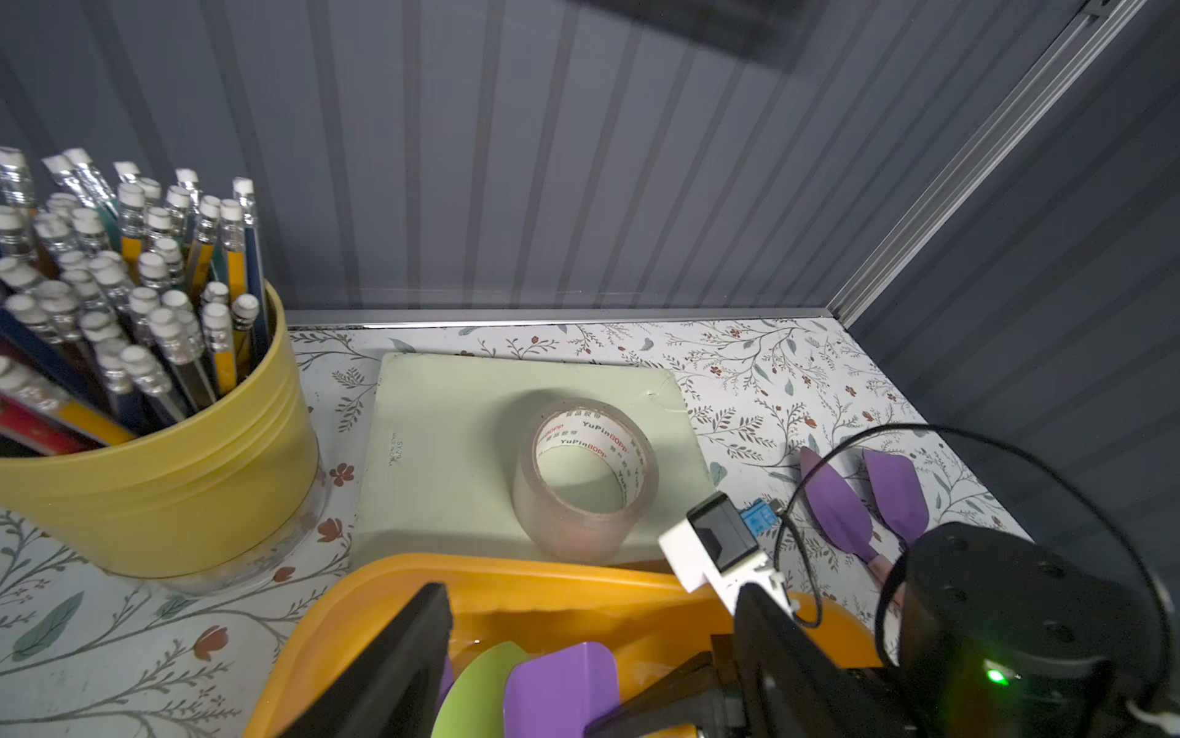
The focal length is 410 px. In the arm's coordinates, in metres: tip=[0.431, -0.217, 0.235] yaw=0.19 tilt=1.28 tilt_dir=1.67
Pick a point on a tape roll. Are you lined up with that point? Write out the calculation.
Tape roll: at (579, 534)
Spot straight below the gripper: (484, 724)
Gap right in the image ≈ 0.038 m
Gap up in the image ≈ 0.083 m
Image right, in the arm's axes = (cos(yaw), sin(yaw)) = (cos(0.19), sin(0.19)) = (0.982, 0.189)
Image up, in the arm's axes = (-sin(yaw), cos(yaw)) = (-0.189, 0.982)
Move = gap right * image right + gap up * image up = 0.038 * (0.982, 0.189) + 0.083 * (-0.189, 0.982) = (0.022, 0.089) m
Goal = tip + move = (0.431, -0.217) + (0.022, 0.089) = (0.453, -0.128) m
Length of the move = sqrt(0.022^2 + 0.089^2) = 0.092 m
Lined up (within 0.02 m)? 0.092 >= 0.02, so no
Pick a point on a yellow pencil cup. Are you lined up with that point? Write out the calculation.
Yellow pencil cup: at (190, 505)
Spot straight below the gripper: (484, 724)
Gap right in the image ≈ -0.145 m
Gap up in the image ≈ 0.056 m
Image right, in the arm's axes = (cos(yaw), sin(yaw)) = (cos(0.19), sin(0.19)) = (0.982, 0.189)
Image up, in the arm's axes = (-sin(yaw), cos(yaw)) = (-0.189, 0.982)
Move = gap right * image right + gap up * image up = -0.145 * (0.982, 0.189) + 0.056 * (-0.189, 0.982) = (-0.153, 0.028) m
Goal = tip + move = (0.431, -0.217) + (-0.153, 0.028) = (0.278, -0.189) m
Length of the move = sqrt((-0.153)^2 + 0.028^2) = 0.156 m
Lined up (within 0.02 m)? 0.156 >= 0.02, so no
